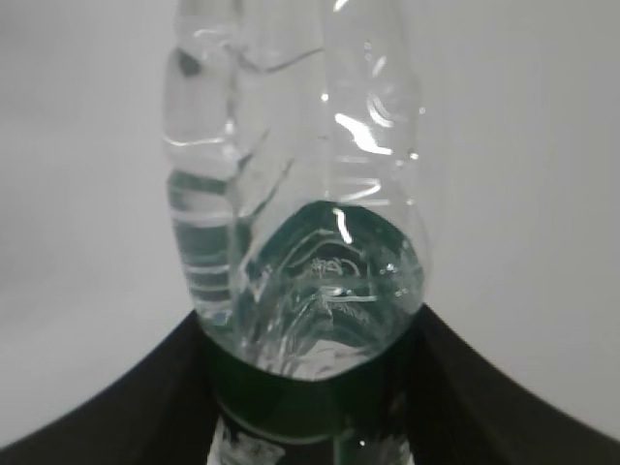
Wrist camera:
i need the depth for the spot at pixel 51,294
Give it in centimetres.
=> roughly 27.3 centimetres
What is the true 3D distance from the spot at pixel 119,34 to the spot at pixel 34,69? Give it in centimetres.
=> roughly 7.0 centimetres
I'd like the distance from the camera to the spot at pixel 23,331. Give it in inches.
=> roughly 10.1 inches
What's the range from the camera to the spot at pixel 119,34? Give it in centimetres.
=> roughly 30.2 centimetres
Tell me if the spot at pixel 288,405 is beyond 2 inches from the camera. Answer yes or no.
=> yes
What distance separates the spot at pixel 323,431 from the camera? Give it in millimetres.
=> roughly 96 millimetres
